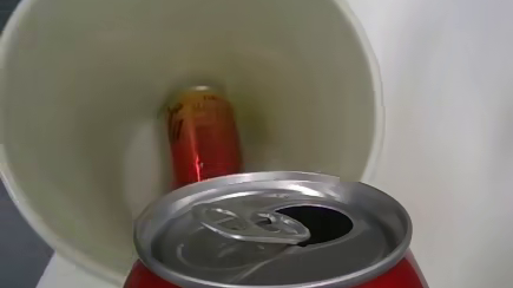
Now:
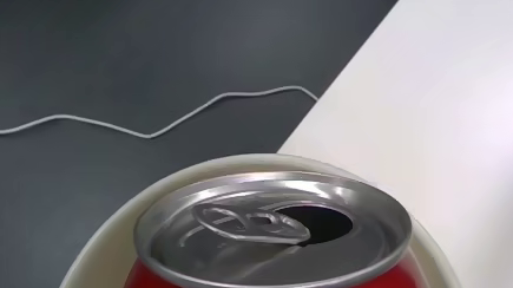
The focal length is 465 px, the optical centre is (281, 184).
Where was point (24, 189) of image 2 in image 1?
out of view
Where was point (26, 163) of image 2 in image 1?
out of view
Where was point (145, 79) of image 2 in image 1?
hidden
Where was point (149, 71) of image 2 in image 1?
hidden
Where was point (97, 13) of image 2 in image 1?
out of view
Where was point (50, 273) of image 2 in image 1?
out of view
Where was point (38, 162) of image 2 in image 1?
out of view
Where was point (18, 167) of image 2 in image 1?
out of view
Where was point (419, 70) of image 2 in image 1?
out of view
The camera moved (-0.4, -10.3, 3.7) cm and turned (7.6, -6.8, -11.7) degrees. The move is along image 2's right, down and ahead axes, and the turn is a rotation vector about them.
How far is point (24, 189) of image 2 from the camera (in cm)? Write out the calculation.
In image 1: out of view, so can't triangulate
Estimated depth ≈ 127.9 cm
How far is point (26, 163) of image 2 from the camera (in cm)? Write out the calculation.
In image 1: out of view, so can't triangulate
Estimated depth ≈ 130.0 cm
